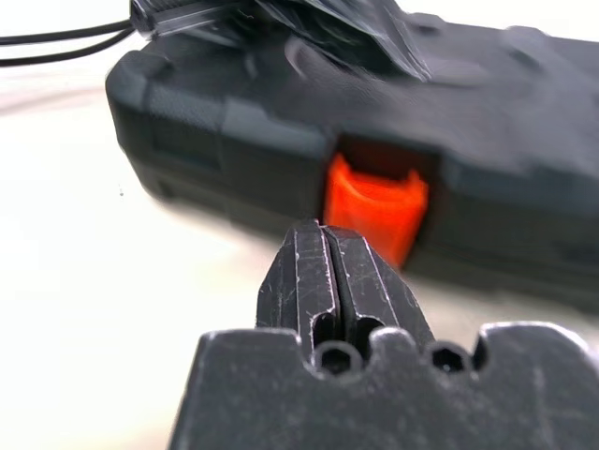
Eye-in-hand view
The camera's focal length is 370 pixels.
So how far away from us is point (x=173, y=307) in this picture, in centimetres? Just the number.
14.6

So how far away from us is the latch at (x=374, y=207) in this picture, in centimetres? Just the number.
11.7

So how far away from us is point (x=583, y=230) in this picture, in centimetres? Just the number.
10.8

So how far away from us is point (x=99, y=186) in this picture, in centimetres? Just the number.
19.0

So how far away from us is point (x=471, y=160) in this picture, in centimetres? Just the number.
10.7

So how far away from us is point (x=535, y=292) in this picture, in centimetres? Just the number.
12.9

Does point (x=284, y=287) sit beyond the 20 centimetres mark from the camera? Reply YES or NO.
NO

